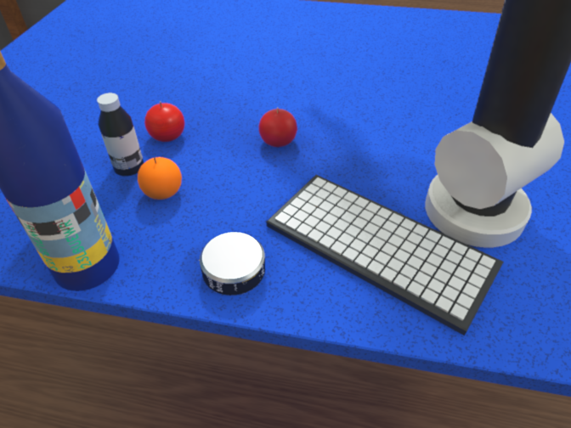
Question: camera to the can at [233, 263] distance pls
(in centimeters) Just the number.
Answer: 60

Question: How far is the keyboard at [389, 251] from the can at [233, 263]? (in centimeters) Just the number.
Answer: 21

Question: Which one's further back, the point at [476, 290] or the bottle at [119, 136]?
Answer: bottle at [119, 136]

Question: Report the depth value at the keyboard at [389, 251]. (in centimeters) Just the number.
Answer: 63

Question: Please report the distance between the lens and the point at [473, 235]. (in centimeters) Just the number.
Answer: 64

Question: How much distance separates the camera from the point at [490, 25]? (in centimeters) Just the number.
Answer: 115

